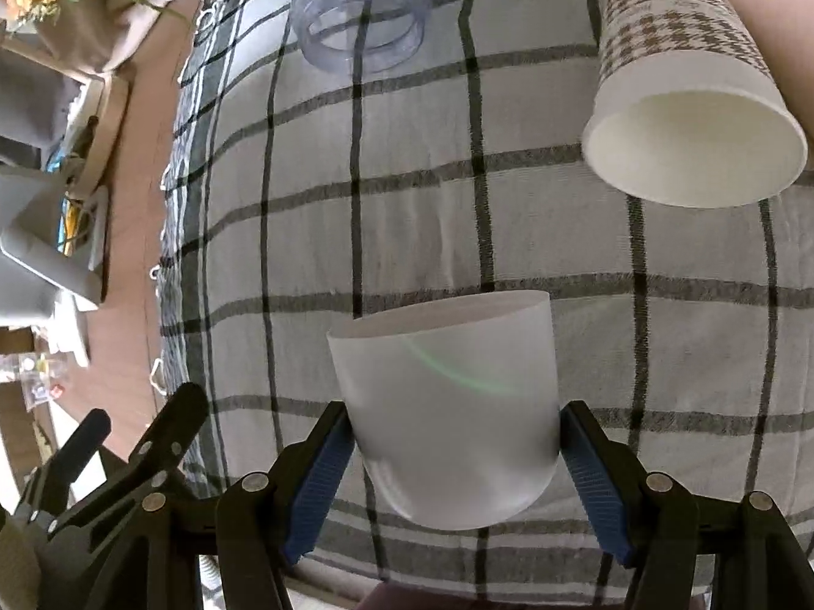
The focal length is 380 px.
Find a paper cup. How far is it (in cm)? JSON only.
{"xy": [448, 387], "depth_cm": 8.2}
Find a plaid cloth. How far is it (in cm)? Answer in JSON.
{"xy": [757, 346], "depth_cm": 11.3}
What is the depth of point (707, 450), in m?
0.120
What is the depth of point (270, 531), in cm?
6.0
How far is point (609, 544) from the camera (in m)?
0.065
